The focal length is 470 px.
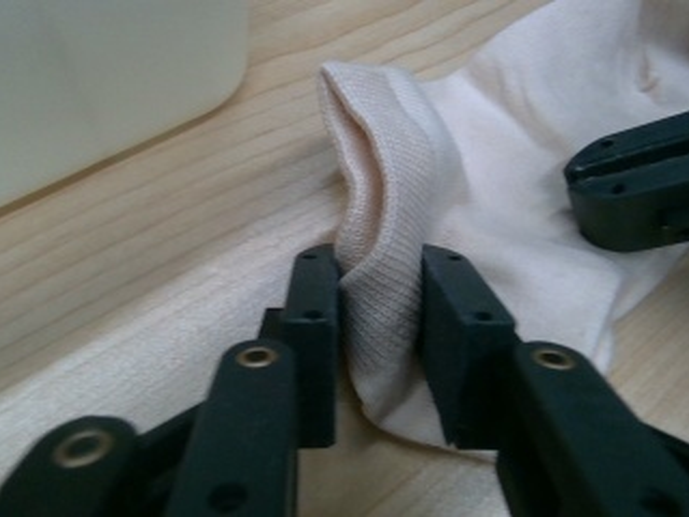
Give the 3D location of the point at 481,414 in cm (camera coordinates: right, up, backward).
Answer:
(2.1, -2.5, -7.4)

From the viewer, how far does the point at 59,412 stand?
95mm

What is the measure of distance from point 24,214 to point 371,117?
91 mm

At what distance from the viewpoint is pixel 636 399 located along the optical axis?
0.11m

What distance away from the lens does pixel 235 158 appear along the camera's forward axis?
0.13 metres

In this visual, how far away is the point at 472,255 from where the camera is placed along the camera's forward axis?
106mm

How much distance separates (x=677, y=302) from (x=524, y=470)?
0.09 metres

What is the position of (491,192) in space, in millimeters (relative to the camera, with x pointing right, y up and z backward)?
(38, 17, -122)

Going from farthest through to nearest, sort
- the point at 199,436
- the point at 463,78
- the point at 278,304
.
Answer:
1. the point at 463,78
2. the point at 278,304
3. the point at 199,436

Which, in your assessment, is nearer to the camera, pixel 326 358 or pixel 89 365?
pixel 326 358

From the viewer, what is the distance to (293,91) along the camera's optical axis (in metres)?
0.15

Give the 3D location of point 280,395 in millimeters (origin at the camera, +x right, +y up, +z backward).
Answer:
(-8, -18, -60)

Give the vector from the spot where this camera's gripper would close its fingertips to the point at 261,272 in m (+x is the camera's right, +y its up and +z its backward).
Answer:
(-0.027, 0.004, -0.003)

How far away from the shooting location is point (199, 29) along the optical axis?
0.11m

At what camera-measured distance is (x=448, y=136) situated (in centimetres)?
10.6

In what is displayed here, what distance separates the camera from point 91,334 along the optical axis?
0.10m

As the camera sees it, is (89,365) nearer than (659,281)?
Yes

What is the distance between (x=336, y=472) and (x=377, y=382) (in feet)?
0.08

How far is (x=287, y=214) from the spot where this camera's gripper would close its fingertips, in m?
0.03

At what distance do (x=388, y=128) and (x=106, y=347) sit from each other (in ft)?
0.26

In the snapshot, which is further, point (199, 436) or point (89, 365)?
point (89, 365)

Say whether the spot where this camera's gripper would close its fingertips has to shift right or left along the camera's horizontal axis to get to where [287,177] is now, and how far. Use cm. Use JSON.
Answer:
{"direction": "left", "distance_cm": 2.3}

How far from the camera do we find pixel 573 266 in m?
0.11

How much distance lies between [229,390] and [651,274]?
0.12m

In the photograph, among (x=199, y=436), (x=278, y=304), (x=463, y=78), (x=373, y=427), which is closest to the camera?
(x=199, y=436)

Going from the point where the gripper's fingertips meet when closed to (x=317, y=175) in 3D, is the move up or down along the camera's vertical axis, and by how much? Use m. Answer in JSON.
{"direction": "up", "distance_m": 0.031}

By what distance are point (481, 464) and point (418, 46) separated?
0.14 m
